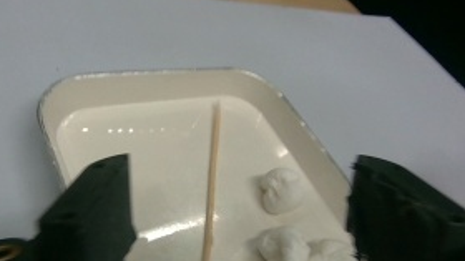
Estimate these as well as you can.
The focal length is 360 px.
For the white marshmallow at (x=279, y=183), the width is 2.1 centimeters.
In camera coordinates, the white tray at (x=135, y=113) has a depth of 20.3 centimeters.
